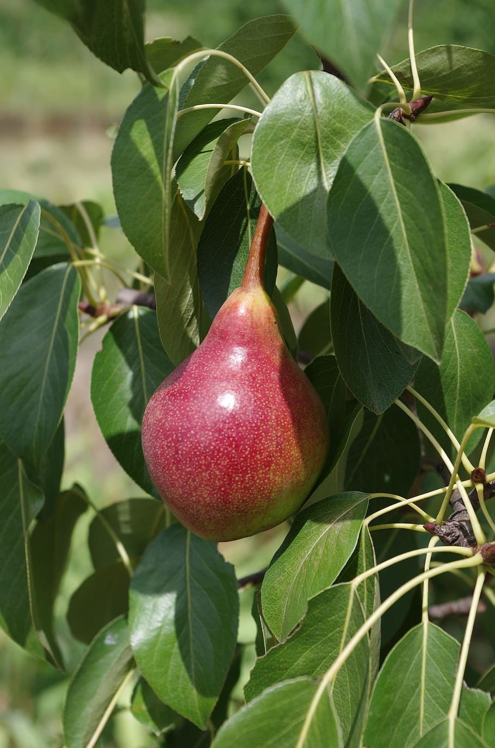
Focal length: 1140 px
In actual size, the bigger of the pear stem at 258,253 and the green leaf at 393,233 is the green leaf.
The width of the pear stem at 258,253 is 0.6 centimeters.
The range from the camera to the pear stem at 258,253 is 37.9 centimeters.
